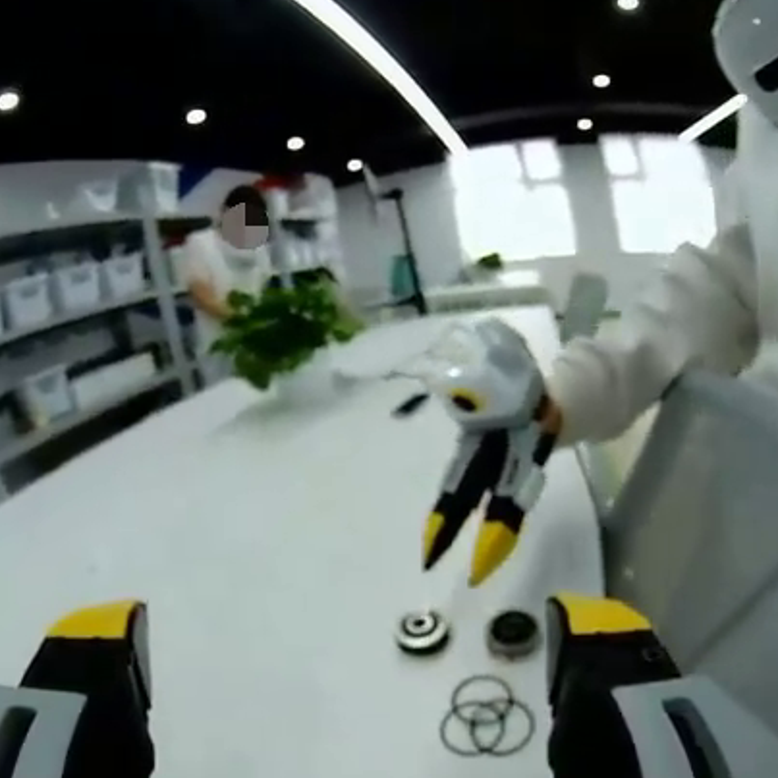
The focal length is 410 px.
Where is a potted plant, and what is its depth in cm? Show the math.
Position in the image: (278, 327)
Edges: (212, 345), (359, 324)
Size in the image = √((359 − 212)² + (345 − 324)²) = 148 px
Actual size ≈ 33.7 cm
Distance = focal length × actual size ÷ size in the image = 410 × 33.7 ÷ 148 = 93.4 cm
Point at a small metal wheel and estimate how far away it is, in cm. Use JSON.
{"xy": [425, 630], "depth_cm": 28.1}
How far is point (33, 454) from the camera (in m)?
2.058
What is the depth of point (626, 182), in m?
3.529
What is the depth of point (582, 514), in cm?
38.5
